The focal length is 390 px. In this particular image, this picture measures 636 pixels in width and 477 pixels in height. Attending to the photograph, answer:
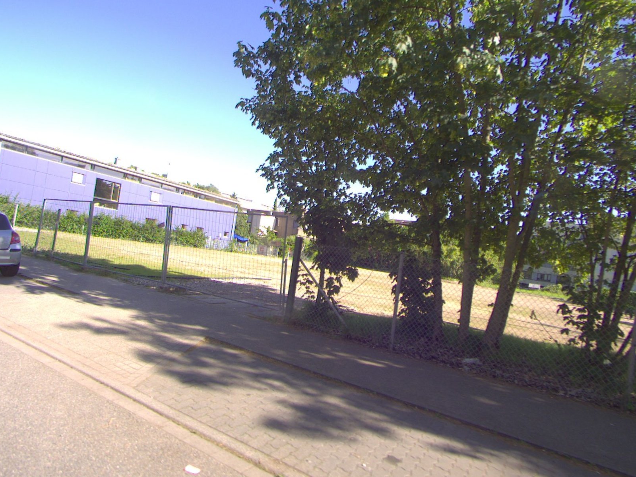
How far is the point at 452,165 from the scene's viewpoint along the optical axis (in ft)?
19.2

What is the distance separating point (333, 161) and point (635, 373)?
21.6ft

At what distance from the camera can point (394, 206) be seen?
802 centimetres

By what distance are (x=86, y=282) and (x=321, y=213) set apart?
5923mm

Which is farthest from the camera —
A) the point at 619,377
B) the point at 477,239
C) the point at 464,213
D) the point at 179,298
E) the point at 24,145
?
the point at 24,145

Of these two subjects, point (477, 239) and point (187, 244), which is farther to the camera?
point (187, 244)

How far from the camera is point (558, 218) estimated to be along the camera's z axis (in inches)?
264

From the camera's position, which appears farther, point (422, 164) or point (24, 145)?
point (24, 145)

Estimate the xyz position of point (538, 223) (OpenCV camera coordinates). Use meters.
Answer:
(4.58, -0.29, 8.25)

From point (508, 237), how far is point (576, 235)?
1198 mm

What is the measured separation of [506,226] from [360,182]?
10.9 ft

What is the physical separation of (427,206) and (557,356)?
3437 mm

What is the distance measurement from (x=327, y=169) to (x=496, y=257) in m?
3.88

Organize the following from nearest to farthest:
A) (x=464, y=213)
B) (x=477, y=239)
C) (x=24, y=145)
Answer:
(x=477, y=239), (x=464, y=213), (x=24, y=145)

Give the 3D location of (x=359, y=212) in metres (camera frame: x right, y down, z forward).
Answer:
(1.04, -0.63, 9.92)

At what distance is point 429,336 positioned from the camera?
22.7 feet

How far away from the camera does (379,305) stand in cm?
1327

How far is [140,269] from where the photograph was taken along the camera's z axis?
13.7m

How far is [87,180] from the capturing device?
3879 cm

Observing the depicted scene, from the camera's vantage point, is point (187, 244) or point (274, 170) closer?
point (274, 170)

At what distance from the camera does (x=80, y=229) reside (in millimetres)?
29490

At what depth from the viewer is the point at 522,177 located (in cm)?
758

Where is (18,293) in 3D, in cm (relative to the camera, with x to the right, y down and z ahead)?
(-562, 99, 722)
